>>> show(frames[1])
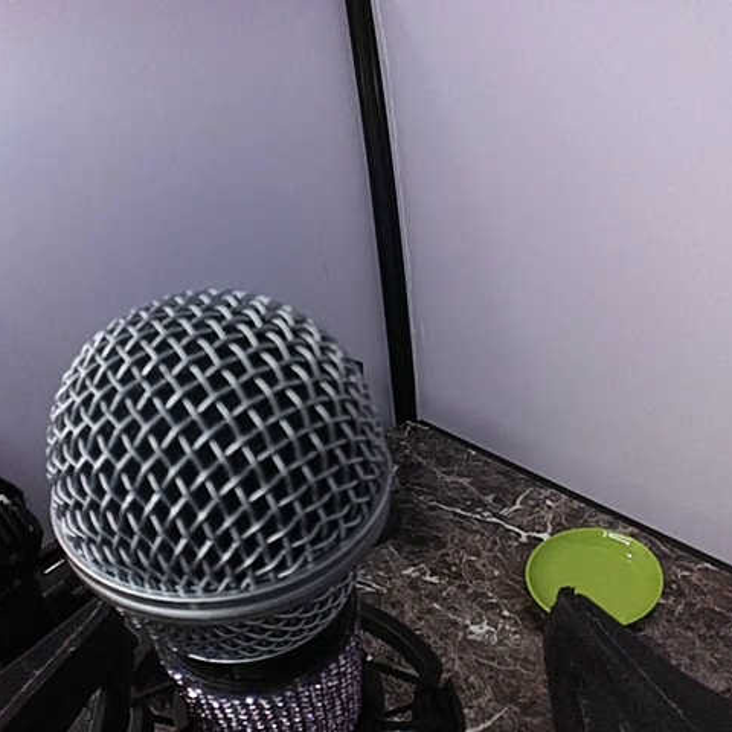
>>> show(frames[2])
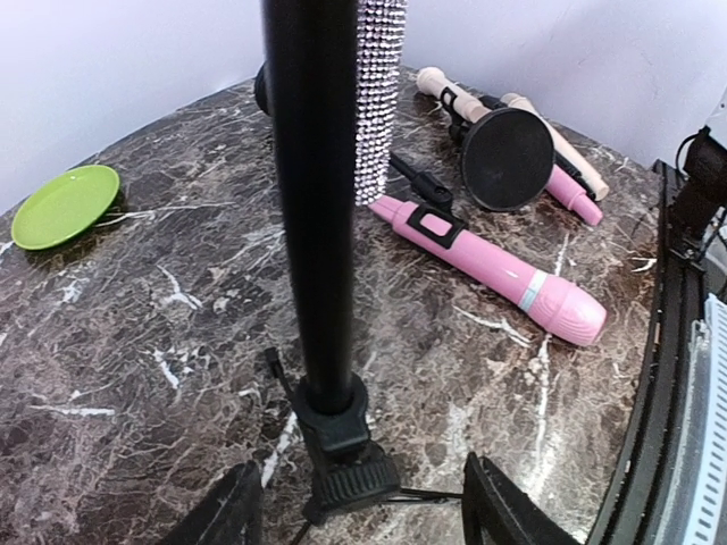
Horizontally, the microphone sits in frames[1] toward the left.
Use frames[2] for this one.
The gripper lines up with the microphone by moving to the right.
